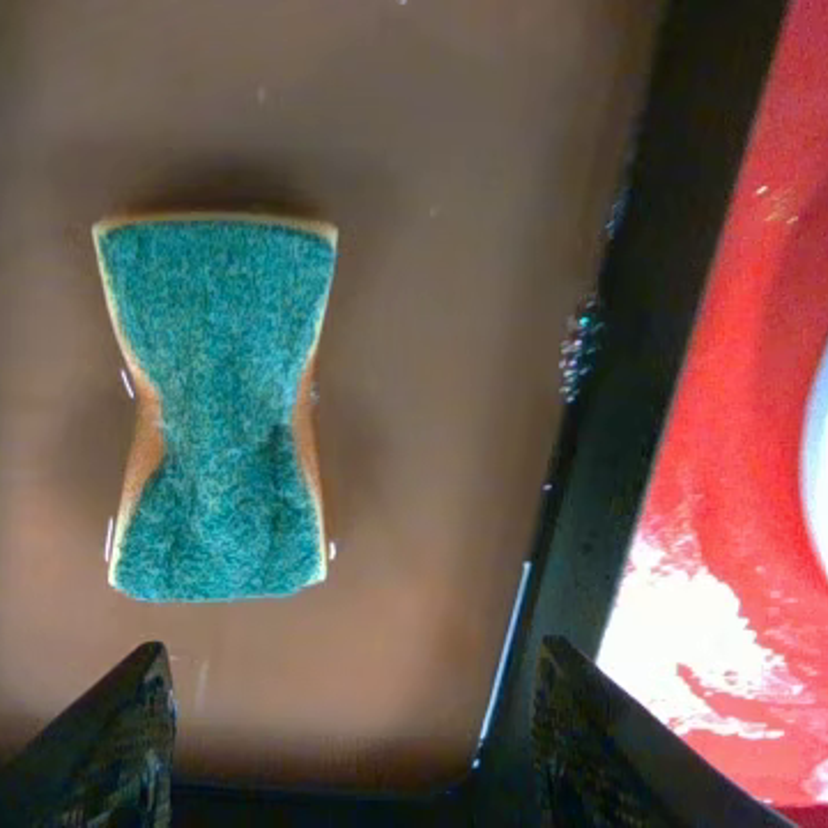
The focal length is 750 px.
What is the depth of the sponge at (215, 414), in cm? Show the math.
Physical size ≈ 9.0 cm
Edges: (215, 212), (215, 601)
Size in pixels = 601 - 212 = 389 px
Distance = focal length * physical size / size in pixels = 750 * 9.0 / 389 = 17.4 cm
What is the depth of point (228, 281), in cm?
16.1
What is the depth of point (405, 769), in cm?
23.4
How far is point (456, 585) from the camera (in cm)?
22.0
